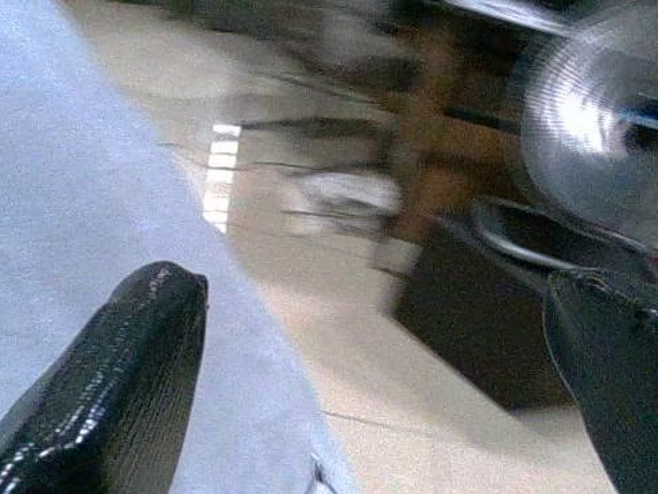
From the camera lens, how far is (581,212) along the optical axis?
948 mm

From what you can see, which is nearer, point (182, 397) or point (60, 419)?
point (60, 419)

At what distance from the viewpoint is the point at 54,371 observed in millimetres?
68

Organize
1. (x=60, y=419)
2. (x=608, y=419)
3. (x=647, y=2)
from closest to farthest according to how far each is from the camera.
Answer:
(x=60, y=419) → (x=608, y=419) → (x=647, y=2)

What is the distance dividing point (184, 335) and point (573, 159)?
3.180 feet

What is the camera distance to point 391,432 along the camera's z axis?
968 mm

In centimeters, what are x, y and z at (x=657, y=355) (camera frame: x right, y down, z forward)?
(4.3, 1.4, 7.1)

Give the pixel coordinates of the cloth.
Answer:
[26,220]

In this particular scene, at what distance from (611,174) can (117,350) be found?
3.282 feet

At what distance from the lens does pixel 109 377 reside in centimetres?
6.5

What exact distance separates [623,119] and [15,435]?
100.3 centimetres

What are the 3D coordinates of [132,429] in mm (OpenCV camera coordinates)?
(-24, 22, 66)

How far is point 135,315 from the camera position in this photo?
0.251ft

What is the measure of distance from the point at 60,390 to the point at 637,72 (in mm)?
1023

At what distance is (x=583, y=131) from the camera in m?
0.919

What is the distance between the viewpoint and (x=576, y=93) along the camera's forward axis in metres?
0.911

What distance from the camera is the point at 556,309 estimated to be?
3.91 inches

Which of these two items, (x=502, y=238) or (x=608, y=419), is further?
(x=502, y=238)
